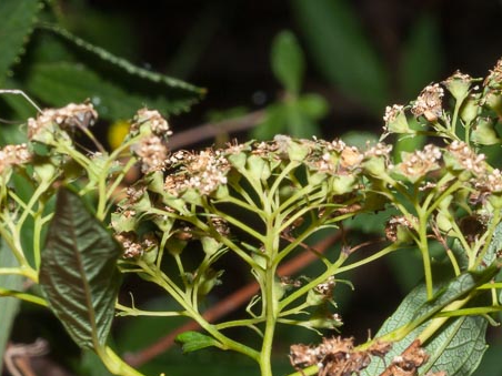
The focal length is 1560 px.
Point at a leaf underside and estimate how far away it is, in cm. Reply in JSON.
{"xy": [80, 272], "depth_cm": 16.4}
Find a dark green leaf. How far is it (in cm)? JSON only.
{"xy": [442, 356], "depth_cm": 18.7}
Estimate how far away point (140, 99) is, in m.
0.255
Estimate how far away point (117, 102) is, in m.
0.257
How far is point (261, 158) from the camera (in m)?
0.176
